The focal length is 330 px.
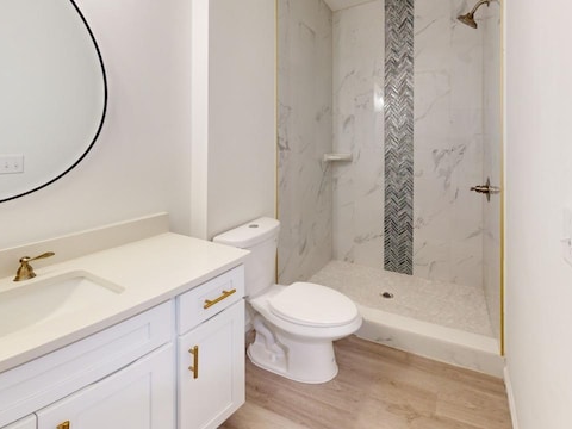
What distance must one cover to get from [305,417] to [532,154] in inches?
54.2

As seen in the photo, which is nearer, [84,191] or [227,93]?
[84,191]

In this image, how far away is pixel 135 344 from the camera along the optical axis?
0.96 meters

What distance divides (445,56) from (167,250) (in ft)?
8.24

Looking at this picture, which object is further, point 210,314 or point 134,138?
point 134,138

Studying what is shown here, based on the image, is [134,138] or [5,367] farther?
[134,138]

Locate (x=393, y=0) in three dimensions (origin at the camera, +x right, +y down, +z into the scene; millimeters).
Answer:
(912, -1796, 2700)

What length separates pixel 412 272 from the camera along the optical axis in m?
2.86

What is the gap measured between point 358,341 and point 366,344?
6cm

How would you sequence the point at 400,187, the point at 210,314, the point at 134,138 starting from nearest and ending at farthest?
the point at 210,314, the point at 134,138, the point at 400,187

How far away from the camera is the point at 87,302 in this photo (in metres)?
1.10

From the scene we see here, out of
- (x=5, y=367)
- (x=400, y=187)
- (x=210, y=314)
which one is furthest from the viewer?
(x=400, y=187)

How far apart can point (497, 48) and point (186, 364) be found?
2.12 metres

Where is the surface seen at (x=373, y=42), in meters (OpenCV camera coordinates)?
(0.77, -1.51, 2.83)

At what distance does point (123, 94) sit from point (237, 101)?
60 cm

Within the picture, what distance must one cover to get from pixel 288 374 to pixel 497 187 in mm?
1526

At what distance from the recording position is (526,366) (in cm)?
107

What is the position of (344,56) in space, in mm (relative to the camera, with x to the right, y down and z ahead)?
(552, -1453, 2996)

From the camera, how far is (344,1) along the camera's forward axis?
9.21 feet

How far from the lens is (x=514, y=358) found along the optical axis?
4.41ft

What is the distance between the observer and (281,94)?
7.67ft

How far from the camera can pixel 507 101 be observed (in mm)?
1466

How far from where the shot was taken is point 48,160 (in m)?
1.25
